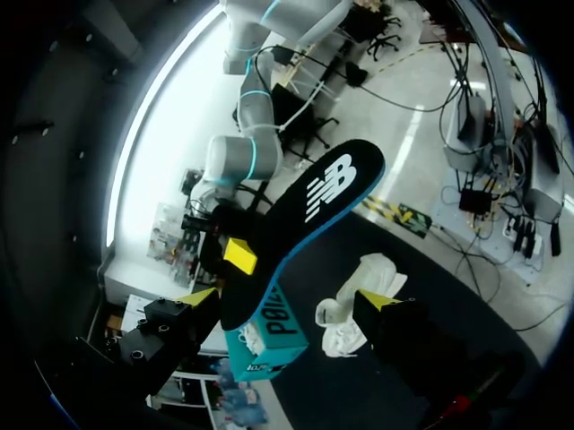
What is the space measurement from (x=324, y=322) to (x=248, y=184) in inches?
119.98

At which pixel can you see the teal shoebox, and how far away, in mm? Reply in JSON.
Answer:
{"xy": [270, 336], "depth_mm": 468}

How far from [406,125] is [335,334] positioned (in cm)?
167.5

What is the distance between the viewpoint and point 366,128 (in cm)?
169.0

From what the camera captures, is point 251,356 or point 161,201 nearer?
point 251,356

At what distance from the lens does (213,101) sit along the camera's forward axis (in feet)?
7.804

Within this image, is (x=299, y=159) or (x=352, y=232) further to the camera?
(x=299, y=159)

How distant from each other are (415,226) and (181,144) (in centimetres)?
310.9

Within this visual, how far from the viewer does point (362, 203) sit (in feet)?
4.881

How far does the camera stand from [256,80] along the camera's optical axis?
1.401 ft

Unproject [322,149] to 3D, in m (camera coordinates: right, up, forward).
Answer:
(0.438, 0.889, 2.241)

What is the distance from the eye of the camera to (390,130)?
4.625ft

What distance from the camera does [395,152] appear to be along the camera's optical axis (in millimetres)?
1315

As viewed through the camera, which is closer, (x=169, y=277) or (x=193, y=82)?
(x=193, y=82)

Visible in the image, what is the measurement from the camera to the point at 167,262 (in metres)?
3.091

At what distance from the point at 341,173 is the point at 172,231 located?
326.3 centimetres

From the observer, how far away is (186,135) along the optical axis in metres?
2.435

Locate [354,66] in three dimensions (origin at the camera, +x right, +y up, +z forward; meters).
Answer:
(0.925, 2.114, 1.852)
